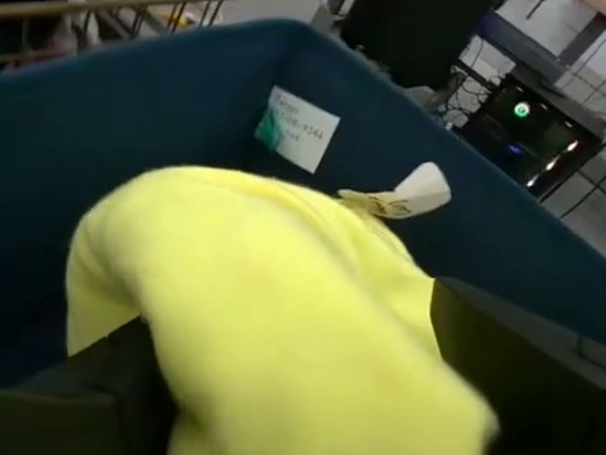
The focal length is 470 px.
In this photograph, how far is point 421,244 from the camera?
0.875ft

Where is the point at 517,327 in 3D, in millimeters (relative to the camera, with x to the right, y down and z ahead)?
(36, 17, 80)

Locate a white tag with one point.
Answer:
(398, 193)

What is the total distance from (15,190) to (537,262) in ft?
0.78

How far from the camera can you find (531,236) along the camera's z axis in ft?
0.79

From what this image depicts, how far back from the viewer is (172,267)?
7.6 cm

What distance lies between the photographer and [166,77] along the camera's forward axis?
188 mm

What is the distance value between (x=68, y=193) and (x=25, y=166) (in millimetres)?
24

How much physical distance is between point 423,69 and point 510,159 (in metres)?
0.58

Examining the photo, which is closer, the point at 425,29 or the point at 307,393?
the point at 307,393

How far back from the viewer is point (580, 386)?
2.51 inches

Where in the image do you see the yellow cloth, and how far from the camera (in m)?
(261, 316), 0.073 m

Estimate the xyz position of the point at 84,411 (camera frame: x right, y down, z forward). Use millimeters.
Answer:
(-24, 20, 49)

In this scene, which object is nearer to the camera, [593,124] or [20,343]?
[20,343]

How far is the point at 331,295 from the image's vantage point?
0.248ft

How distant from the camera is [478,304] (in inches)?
3.58

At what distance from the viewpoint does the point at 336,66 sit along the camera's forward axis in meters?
0.25

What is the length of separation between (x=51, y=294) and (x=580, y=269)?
9.79 inches

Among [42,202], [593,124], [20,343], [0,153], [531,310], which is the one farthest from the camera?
[593,124]
